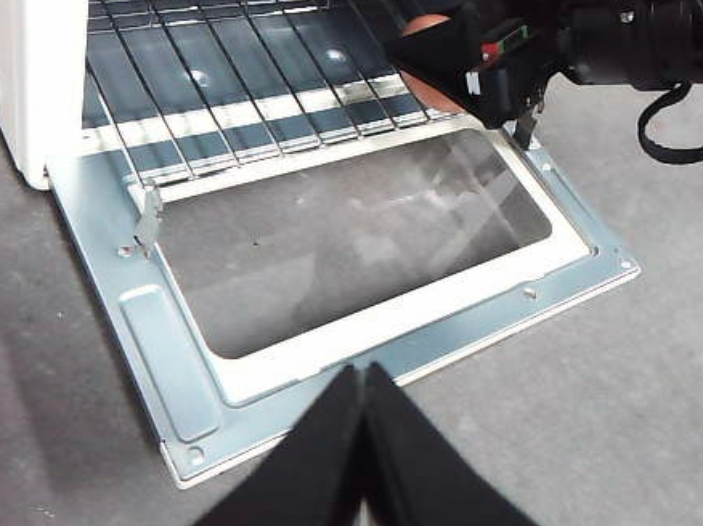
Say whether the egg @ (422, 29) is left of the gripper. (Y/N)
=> N
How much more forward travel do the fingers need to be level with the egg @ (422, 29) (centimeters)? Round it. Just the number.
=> 30
